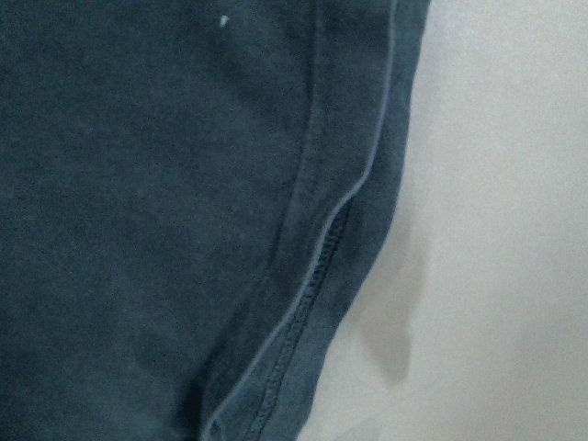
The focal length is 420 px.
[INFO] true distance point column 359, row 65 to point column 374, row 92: 0.3 inches
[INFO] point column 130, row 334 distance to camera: 5.2 inches
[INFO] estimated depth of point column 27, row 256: 4.8 inches
